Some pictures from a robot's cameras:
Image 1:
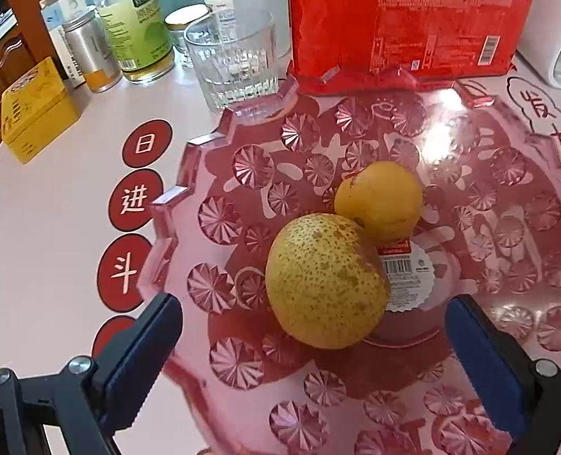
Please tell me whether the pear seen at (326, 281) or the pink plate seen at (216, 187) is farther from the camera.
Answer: The pink plate, I'd say.
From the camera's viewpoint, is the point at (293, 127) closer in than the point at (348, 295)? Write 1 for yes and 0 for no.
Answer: 0
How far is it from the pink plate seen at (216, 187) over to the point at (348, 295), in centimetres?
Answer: Looks like 9.9 cm.
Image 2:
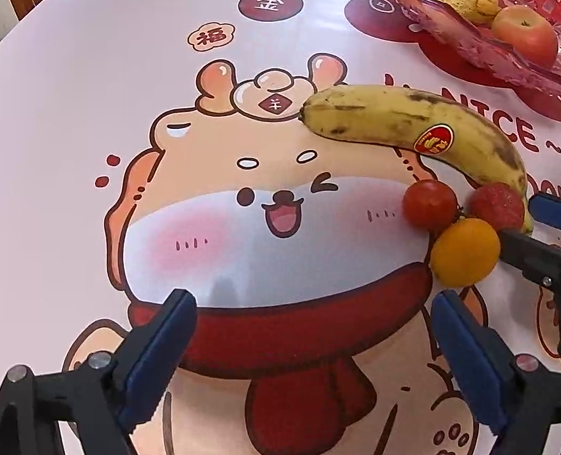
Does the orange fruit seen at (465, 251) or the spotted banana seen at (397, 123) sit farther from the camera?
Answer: The farther one is the spotted banana.
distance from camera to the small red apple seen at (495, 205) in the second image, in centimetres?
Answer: It's 13.8 cm away.
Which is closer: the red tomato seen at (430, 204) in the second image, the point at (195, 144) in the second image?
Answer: Closer: the red tomato seen at (430, 204) in the second image
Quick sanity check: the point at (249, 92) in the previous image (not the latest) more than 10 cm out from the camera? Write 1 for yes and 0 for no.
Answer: 1
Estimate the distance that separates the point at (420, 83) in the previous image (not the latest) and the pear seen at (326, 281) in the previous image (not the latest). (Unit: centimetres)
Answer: Roughly 16.3 cm in a straight line.
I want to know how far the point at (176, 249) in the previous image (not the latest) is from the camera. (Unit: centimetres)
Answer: 15.9 cm or so.
